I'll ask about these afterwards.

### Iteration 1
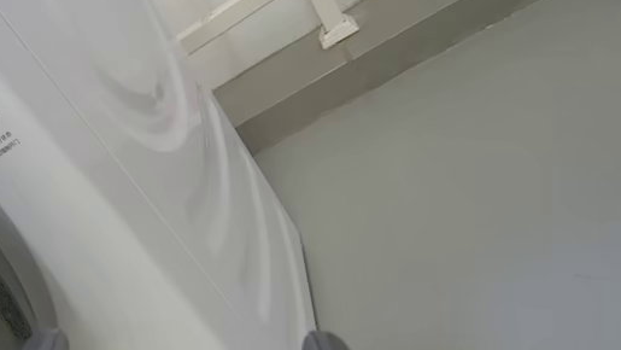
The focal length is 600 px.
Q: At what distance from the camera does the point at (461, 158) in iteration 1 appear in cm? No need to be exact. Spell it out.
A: Ninety-five centimetres.
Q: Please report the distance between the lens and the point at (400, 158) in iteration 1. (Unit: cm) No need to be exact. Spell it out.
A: One hundred two centimetres.

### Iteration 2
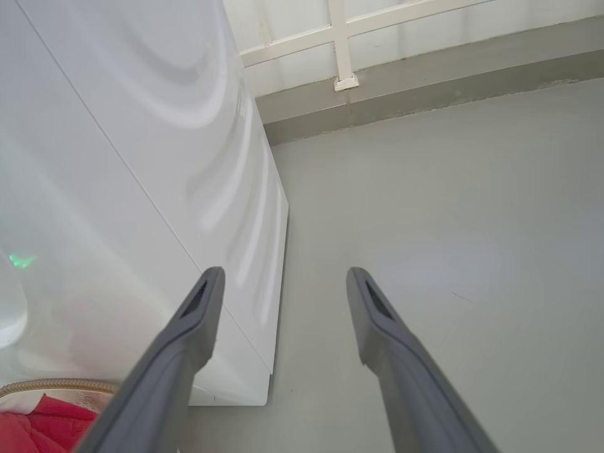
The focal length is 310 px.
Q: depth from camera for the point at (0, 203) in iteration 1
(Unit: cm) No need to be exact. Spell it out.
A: Thirty-seven centimetres.
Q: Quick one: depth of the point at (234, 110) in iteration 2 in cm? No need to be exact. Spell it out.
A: Forty-five centimetres.
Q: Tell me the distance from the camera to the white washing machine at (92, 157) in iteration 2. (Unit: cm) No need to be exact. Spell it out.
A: Seventeen centimetres.
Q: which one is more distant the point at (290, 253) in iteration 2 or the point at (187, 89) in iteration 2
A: The point at (290, 253) in iteration 2.
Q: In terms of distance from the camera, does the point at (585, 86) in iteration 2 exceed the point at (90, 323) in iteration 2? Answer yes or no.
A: Yes.
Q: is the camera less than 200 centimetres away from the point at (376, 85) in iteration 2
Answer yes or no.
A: Yes.
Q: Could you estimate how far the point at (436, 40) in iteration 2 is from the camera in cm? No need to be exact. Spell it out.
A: One hundred seven centimetres.
